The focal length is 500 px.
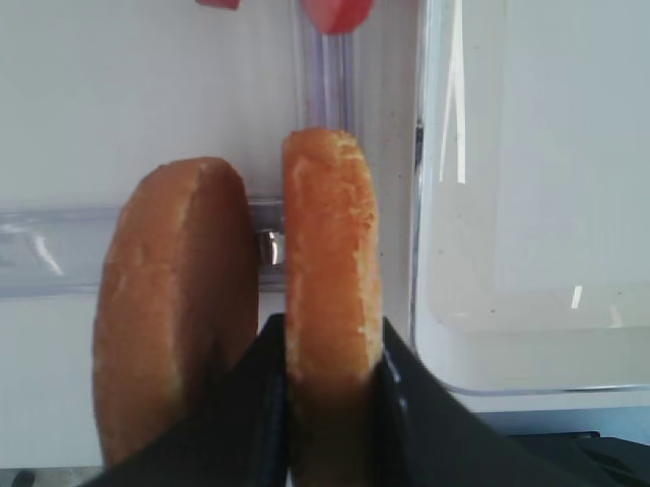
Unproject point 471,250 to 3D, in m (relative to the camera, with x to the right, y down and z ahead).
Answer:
(0.054, 0.011, 0.186)

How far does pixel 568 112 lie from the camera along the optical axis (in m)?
0.165

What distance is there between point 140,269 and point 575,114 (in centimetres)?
14.5

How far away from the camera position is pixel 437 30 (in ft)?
0.499

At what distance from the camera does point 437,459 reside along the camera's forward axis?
0.207 ft

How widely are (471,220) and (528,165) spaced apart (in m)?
0.027

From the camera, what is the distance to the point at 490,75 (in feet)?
0.524

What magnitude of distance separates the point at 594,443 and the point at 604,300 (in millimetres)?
359

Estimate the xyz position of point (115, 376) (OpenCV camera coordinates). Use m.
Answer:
(-0.037, 0.027, 0.087)

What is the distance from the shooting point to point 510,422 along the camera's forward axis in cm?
48.9

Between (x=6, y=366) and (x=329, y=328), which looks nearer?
(x=329, y=328)

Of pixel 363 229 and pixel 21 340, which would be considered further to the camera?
pixel 21 340

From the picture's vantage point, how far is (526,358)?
195 mm

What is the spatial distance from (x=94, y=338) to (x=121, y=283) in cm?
1.1

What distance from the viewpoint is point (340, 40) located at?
0.153m

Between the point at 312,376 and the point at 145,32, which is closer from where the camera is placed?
the point at 312,376

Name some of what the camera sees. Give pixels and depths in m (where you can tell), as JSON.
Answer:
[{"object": "clear holder", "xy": [42, 266]}, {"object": "red tomato slice", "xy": [334, 11]}, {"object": "tray", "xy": [529, 344], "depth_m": 0.199}]

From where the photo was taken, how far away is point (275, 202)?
17.6cm
